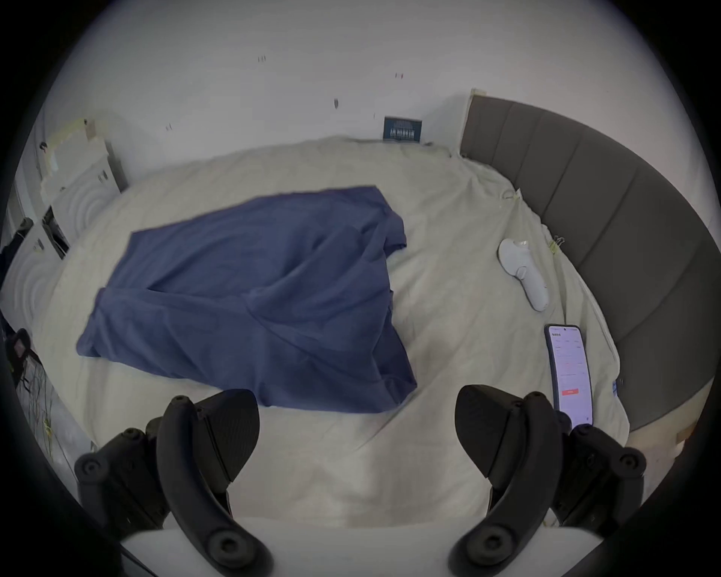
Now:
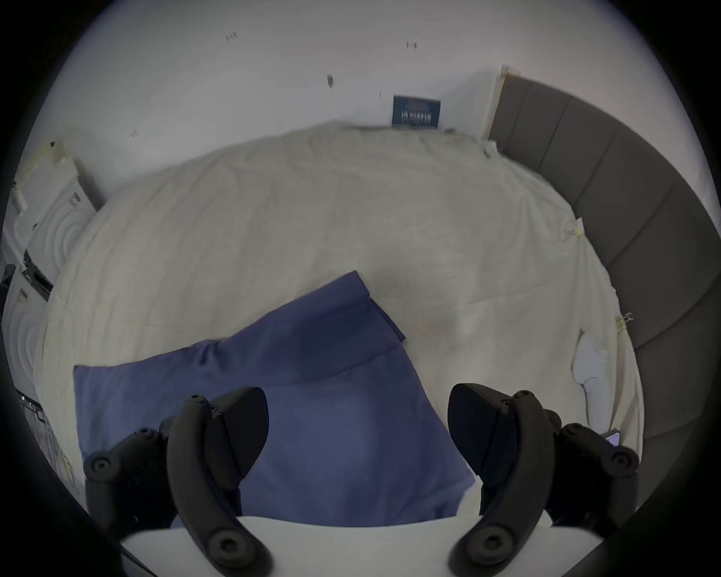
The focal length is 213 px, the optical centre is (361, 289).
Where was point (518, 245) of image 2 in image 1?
[455, 197]
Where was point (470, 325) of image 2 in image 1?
[411, 224]
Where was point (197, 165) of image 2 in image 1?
[227, 158]
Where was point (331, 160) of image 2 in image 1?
[333, 157]
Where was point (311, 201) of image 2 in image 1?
[318, 175]
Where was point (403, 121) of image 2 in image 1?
[391, 137]
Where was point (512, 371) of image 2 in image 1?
[441, 247]
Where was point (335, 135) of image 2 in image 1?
[337, 144]
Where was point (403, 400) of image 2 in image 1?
[363, 243]
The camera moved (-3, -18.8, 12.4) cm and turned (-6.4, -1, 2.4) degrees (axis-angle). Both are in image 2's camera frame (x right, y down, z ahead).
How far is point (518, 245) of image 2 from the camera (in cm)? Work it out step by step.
Match in image 1: (455, 197)
Lens distortion: too large to triangulate
Depth by eye ≈ 25.7 cm
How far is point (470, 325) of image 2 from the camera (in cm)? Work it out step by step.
Match in image 1: (411, 224)
Lens distortion: too large to triangulate
Depth by eye ≈ 20.3 cm
